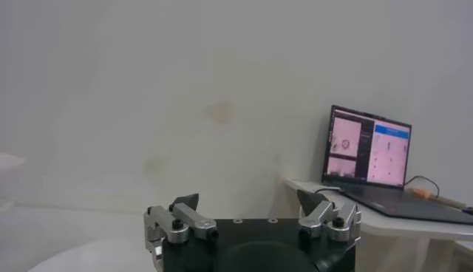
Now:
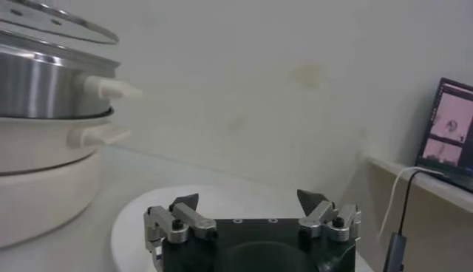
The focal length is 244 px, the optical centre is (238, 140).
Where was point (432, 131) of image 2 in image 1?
[331, 151]
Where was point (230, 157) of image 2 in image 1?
[152, 198]
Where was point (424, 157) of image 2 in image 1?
[328, 173]
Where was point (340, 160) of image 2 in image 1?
[260, 186]
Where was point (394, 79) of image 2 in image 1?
[295, 109]
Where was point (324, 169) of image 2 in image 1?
[247, 196]
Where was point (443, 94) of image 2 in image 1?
[335, 119]
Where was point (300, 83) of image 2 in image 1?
[213, 120]
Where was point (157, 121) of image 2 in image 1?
[67, 172]
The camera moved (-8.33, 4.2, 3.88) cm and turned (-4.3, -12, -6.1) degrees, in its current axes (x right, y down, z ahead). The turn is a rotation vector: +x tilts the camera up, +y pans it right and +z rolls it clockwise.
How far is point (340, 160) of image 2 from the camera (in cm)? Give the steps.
In image 1: (260, 186)
Lens distortion: small
Without the rotation = (260, 186) rotated by (4.3, 12, 6.1) degrees = (308, 174)
Disparity in x = 308 - 340 = -32 px
Pixels from centre = 308 - 238 = 70 px
Depth = (focal length * move right - pixels from centre * move ahead) / disparity = (244 * (-8.33) - 70 * 3.88) / (-32) = (-2032.52 - 271.6) / (-32) = -2304.12 / (-32) = 72.0 cm
